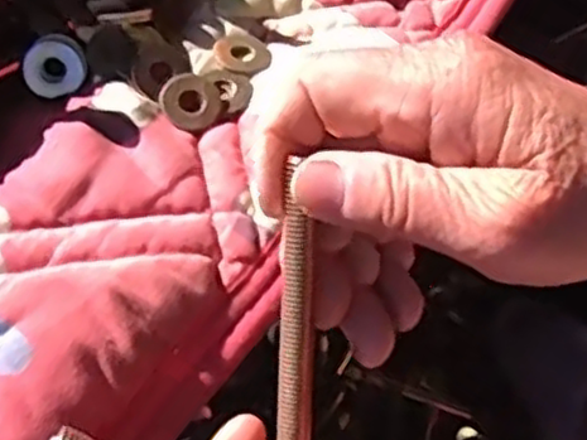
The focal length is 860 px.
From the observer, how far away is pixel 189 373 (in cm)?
30.5

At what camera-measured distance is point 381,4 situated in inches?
15.60

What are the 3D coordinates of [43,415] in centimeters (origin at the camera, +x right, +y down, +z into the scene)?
(-8.2, 6.4, 27.8)

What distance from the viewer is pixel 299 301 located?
0.24 meters

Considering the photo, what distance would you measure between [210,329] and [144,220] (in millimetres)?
48

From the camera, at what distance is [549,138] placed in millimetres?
206

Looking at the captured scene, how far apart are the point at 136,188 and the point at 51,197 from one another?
0.03 m

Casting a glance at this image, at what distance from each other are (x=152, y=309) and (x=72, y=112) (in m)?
0.09

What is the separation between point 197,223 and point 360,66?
0.12 m

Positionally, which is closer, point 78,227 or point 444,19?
point 78,227

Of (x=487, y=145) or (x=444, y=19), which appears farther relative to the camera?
(x=444, y=19)

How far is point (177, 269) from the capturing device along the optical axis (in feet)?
1.02

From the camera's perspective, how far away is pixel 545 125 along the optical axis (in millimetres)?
207

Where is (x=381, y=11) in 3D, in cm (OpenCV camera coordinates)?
(4.0, -9.5, 39.3)

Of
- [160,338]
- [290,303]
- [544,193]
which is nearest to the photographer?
[544,193]

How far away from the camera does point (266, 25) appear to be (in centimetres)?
39.2

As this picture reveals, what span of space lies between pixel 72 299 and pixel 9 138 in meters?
0.08

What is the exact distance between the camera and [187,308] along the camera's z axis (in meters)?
0.31

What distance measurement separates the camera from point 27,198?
1.029 ft

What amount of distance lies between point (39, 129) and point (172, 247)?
2.96 inches

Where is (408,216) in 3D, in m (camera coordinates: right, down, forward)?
(0.029, -0.001, 0.215)

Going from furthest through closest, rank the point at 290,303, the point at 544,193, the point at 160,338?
1. the point at 160,338
2. the point at 290,303
3. the point at 544,193

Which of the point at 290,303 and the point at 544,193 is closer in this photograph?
the point at 544,193
